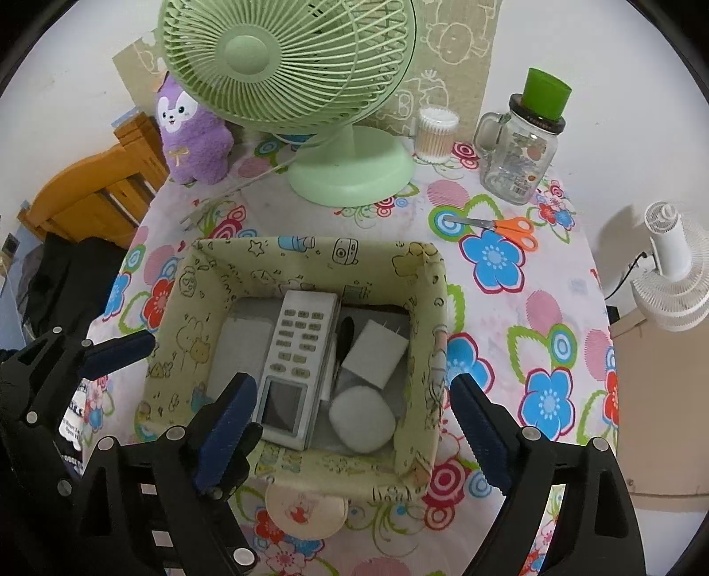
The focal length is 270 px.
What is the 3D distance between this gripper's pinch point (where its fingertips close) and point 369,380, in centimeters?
8.0

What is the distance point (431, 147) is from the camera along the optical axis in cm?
32.3

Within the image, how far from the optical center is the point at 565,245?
10.97 inches

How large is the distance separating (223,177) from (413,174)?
28.7cm

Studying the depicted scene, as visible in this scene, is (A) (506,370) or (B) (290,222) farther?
(B) (290,222)

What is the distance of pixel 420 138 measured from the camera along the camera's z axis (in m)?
0.319

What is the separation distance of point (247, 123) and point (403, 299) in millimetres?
212

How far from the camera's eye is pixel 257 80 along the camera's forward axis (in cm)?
13.8

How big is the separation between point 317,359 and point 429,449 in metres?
0.100

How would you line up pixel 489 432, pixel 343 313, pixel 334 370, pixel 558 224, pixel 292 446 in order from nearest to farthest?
pixel 489 432 < pixel 292 446 < pixel 334 370 < pixel 343 313 < pixel 558 224

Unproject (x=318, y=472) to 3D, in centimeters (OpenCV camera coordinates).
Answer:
(-1.9, 9.6, 13.3)

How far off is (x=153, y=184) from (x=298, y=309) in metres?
0.498

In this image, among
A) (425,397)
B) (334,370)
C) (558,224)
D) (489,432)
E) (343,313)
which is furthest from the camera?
(558,224)

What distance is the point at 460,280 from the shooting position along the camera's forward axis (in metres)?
0.268

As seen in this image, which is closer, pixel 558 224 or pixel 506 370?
pixel 506 370

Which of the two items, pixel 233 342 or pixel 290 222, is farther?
pixel 290 222

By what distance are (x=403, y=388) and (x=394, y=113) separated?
1.278 feet

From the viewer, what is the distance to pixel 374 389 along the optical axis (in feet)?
0.709

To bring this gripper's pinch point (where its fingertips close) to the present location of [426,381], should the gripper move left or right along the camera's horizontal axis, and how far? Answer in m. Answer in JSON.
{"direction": "right", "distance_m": 0.041}

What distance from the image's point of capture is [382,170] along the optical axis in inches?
12.41

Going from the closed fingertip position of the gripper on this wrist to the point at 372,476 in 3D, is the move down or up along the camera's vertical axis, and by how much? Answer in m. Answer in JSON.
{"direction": "down", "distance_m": 0.065}

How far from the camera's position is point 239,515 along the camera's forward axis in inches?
7.38

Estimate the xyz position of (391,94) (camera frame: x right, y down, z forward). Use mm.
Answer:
(30, -163, 166)

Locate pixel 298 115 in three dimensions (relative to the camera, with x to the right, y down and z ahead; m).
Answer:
(-0.044, -0.151, 0.178)

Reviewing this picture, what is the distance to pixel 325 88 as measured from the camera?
0.147 metres

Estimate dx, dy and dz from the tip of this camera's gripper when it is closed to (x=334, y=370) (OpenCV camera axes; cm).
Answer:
(-1.6, 1.7, 8.4)

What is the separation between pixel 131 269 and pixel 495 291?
1.609 feet
